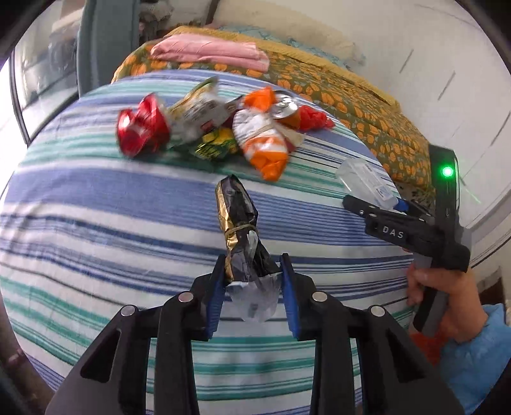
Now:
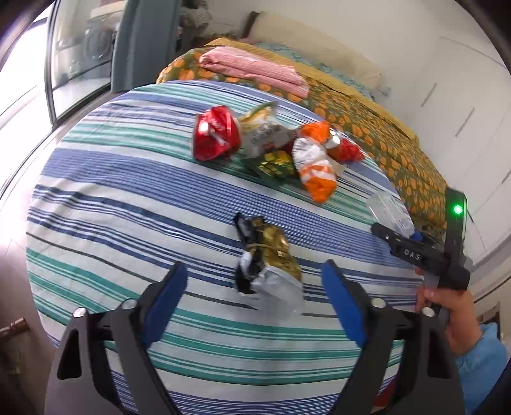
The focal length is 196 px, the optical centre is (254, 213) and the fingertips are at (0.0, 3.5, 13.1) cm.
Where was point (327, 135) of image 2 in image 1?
[272, 101]
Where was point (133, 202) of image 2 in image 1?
[68, 215]
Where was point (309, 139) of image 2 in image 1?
[251, 110]
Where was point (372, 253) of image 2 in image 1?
[345, 232]
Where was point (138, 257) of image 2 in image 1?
[73, 270]
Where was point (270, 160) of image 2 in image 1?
[209, 141]
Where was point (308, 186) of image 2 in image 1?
[254, 163]
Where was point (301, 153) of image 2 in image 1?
[241, 127]
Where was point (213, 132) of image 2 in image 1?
[134, 124]
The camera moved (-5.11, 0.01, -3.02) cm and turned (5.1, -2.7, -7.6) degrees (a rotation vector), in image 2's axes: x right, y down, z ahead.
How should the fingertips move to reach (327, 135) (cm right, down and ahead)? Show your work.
Same point in image 1: (272, 101)
Lens distortion: too large to triangulate
Estimated depth ≈ 22.5 cm
Right of the camera ≈ 9.3 cm
Down from the camera ≈ -10.1 cm
Offset = (right, down, depth) − fingertips = (9.3, -10.1, 22.5) − (0.0, 3.5, 13.1) = (9.3, -13.6, 9.4) cm
Between the fingers? no
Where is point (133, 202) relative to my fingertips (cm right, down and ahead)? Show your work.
Same point in image 1: (68, 215)
Lens distortion: too large to triangulate
Estimated depth ≈ 15.8 cm
Right of the camera ≈ -11.4 cm
Down from the camera ≈ -1.1 cm
Offset = (right, down, depth) − fingertips = (-11.4, -1.1, 15.8) − (0.0, 3.5, 13.1) = (-11.4, -4.6, 2.7) cm
Between the fingers? no
